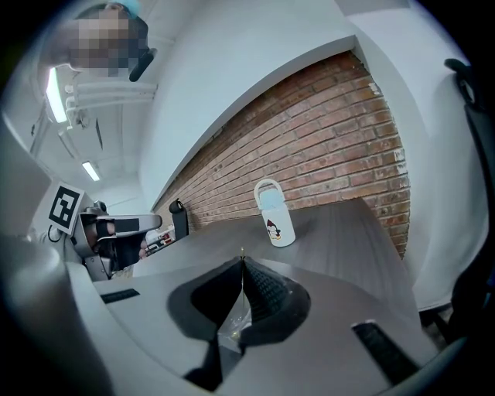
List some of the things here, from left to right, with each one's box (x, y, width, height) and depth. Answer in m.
1. black office chair: [169, 199, 20, 42], 1.350 m
2. white bottle: [254, 179, 41, 68], 0.340 m

